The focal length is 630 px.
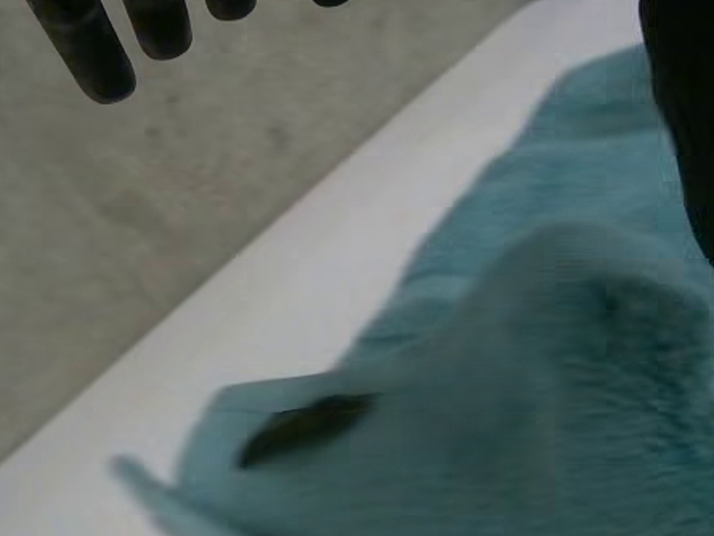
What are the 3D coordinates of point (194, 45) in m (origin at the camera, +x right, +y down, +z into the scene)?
(-0.168, -0.231, 0.639)

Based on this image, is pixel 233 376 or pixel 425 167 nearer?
pixel 233 376

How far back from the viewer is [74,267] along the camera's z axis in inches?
23.08

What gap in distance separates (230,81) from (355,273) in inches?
11.30

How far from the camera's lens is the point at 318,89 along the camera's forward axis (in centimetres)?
72.0

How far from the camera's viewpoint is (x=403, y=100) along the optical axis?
783 millimetres

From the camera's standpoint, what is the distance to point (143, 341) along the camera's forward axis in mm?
615

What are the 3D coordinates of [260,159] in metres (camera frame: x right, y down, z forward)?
(-0.105, -0.119, 0.684)

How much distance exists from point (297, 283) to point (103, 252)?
20.0 centimetres

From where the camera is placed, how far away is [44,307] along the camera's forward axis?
0.573m

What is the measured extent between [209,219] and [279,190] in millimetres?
88

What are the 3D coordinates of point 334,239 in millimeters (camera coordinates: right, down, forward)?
(-21, -26, 578)

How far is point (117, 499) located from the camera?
426 mm

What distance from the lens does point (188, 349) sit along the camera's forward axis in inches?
21.78

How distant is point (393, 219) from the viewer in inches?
21.81

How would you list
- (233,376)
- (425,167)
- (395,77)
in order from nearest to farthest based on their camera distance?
(233,376), (425,167), (395,77)

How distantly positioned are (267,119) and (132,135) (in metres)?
0.147

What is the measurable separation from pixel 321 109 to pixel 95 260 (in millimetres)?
301

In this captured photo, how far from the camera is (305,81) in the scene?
2.331ft

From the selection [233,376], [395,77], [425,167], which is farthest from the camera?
[395,77]

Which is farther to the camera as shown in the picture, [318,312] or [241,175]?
[241,175]

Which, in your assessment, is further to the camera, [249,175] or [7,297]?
[249,175]

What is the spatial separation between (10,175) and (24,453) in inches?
9.61
